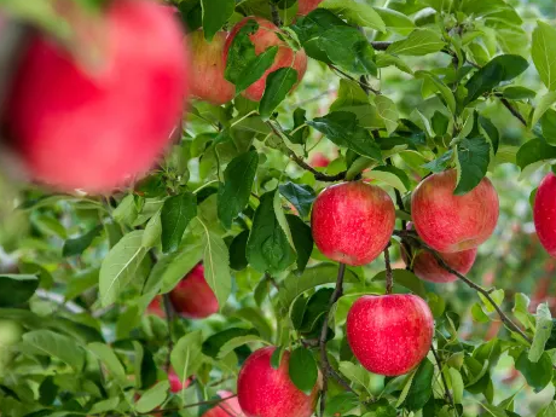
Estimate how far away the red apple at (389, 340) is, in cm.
100.5
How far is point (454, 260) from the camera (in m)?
1.178
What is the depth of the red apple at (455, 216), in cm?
98.8
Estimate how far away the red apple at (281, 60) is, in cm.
95.3
